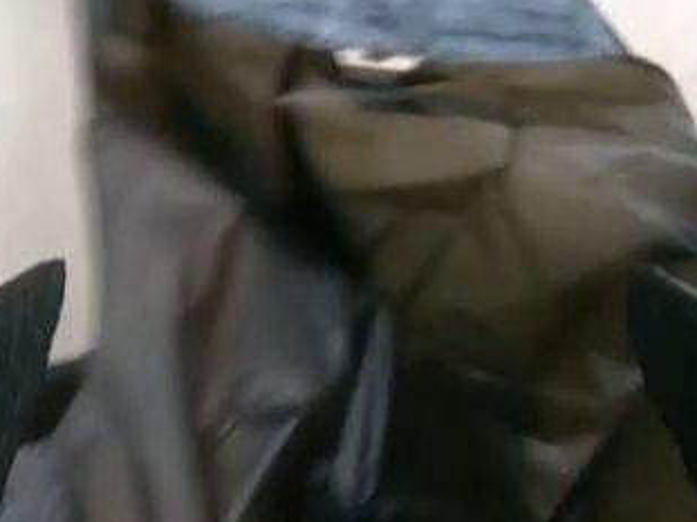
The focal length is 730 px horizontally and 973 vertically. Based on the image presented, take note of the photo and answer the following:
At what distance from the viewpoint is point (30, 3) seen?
1.136ft

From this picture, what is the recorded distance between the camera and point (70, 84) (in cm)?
38.0

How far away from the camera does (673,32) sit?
716 millimetres

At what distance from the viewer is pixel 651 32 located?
693 mm

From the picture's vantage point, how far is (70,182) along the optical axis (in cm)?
41.1

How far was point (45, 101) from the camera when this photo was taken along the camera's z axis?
1.236 feet

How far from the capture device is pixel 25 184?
394mm

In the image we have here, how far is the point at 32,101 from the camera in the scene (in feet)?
1.22
